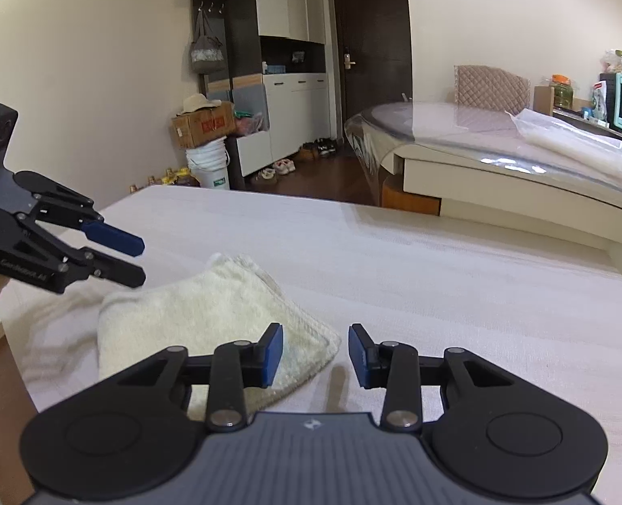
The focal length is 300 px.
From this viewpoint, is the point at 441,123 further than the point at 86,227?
Yes

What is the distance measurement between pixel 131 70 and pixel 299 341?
2.263 meters

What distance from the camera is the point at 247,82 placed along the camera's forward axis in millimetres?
2261

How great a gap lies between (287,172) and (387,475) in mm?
2703

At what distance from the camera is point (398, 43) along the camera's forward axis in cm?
258.7

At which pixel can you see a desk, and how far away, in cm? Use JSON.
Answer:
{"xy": [494, 177], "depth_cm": 27.7}

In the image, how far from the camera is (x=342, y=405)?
15.2 cm

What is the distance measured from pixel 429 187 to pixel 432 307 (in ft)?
0.556

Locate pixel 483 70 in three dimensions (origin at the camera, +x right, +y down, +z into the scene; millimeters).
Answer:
(901, -965, 1169)

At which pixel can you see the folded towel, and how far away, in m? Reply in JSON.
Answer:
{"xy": [200, 310], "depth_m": 0.203}

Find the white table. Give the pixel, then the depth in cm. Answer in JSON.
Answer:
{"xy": [413, 270], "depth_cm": 25.8}

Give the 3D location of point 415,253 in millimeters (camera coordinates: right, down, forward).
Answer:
(102, 1, 282)

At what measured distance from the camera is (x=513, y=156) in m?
0.257

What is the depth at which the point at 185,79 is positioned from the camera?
76.90 inches

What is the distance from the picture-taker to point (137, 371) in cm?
7.3

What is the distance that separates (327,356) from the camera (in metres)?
0.176

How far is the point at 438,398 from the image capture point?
0.138 meters

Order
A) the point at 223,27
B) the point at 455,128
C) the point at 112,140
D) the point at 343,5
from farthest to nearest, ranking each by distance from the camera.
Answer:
the point at 343,5, the point at 223,27, the point at 112,140, the point at 455,128

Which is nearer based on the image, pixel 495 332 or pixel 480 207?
pixel 495 332

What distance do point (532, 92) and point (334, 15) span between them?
8.738 feet
